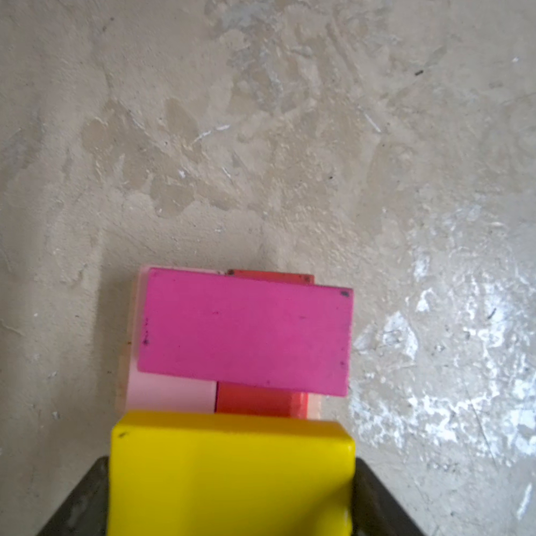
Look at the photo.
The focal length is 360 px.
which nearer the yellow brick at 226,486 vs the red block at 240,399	The yellow brick
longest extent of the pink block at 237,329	5.9 cm
